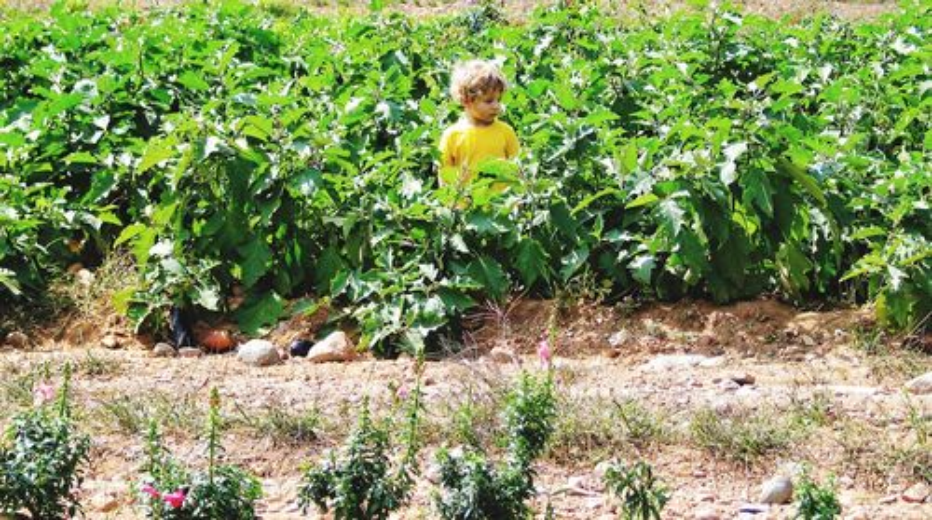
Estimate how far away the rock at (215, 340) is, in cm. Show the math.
Edges: (200, 340), (235, 340)
True span ≈ 14.1 cm
Span in pixels = 235 − 200 = 35 px
Focal length ≈ 1680 px
Distance = focal length × true span / span in pixels = 1680 × 14.1 / 35 = 676.8 cm
